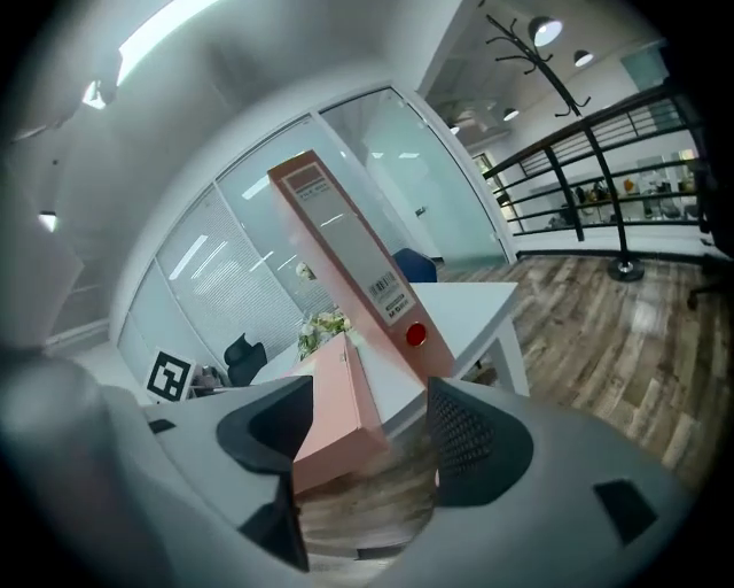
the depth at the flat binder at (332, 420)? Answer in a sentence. The range from the camera to the flat binder at (332, 420) is 0.18m.
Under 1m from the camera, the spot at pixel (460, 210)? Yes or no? no
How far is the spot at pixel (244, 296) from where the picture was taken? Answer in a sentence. The distance from the camera to the spot at pixel (244, 296) is 1.36m.
